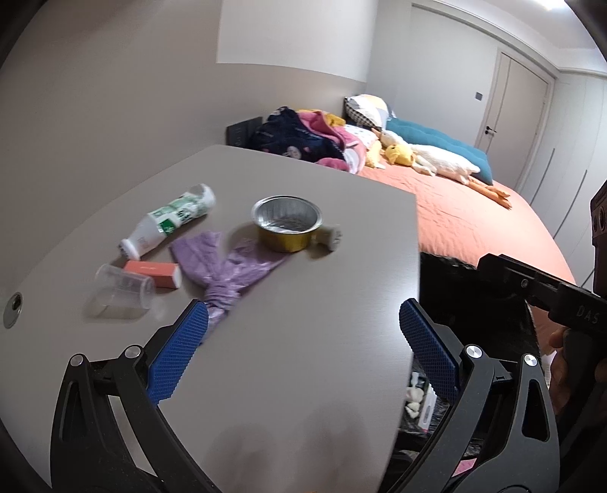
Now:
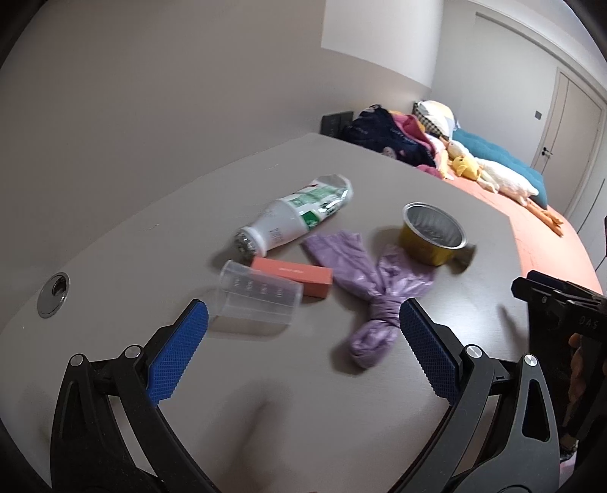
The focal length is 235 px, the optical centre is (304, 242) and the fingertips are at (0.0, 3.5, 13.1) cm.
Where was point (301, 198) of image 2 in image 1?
[162, 209]
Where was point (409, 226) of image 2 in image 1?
[255, 219]
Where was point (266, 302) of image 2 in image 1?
[135, 293]
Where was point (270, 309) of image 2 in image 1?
[137, 298]
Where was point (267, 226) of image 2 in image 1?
[136, 236]
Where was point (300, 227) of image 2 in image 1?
[158, 234]
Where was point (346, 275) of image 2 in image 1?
[192, 268]
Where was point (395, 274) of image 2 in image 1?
[238, 263]
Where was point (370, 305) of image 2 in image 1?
[205, 290]
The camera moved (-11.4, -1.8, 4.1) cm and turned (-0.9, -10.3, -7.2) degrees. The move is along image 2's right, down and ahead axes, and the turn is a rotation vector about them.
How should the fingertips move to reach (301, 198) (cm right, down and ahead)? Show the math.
In image 1: (162, 209)
Lens distortion: too large to triangulate
Depth ~ 22.8 cm
Right of the camera ~ -0.4 cm
Down from the camera ~ -4.4 cm
Offset = (right, down, depth) - fingertips = (-0.4, -4.4, 22.8) - (0.0, 3.5, 13.1) = (-0.4, -7.9, 9.7) cm
Between the fingers? no
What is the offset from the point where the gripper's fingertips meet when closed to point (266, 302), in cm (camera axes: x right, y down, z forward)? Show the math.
In image 1: (135, 293)
Lens distortion: too large to triangulate
Depth ~ 17.1 cm
Right of the camera ~ -2.9 cm
Down from the camera ~ 4.5 cm
Offset = (right, down, depth) - fingertips = (-2.9, 4.5, 17.1) - (0.0, 3.5, 13.1) = (-2.9, 1.0, 4.0) cm
Between the fingers? no
